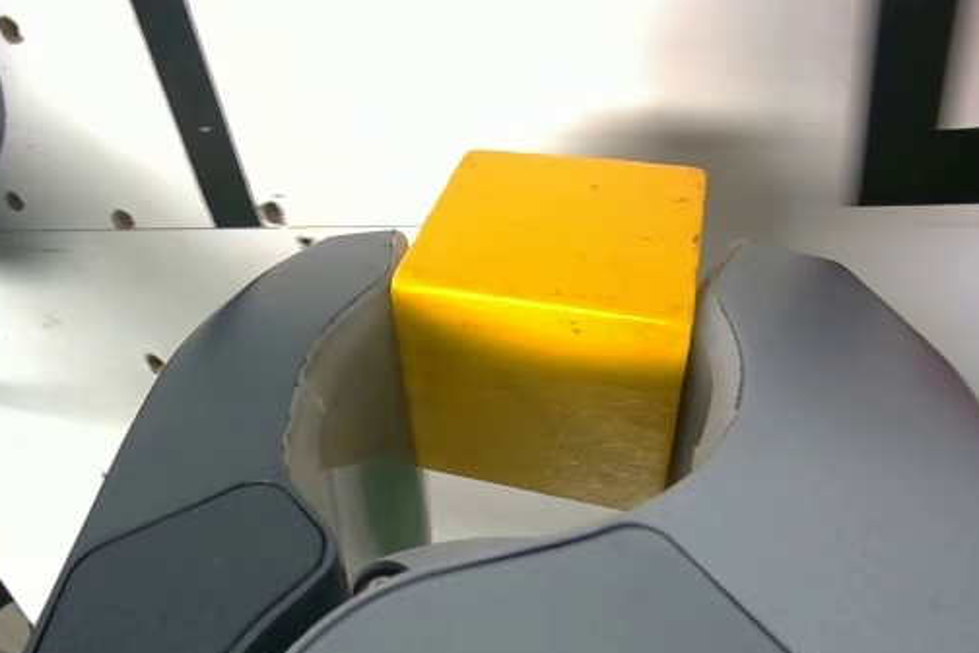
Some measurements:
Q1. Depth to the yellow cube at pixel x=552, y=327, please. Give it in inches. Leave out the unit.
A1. 3.8

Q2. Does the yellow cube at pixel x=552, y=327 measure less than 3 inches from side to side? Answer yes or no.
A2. yes

